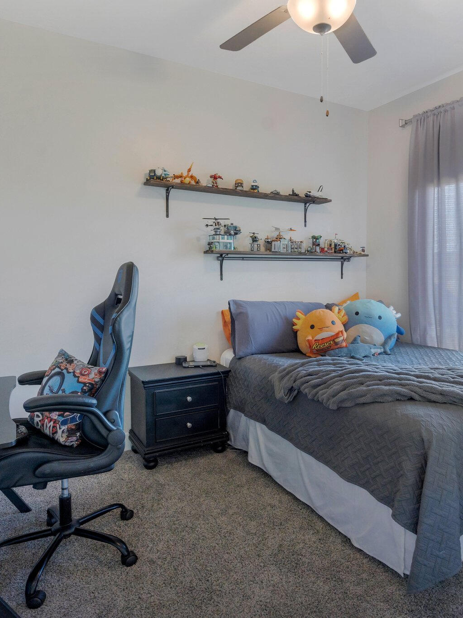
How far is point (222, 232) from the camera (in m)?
3.021
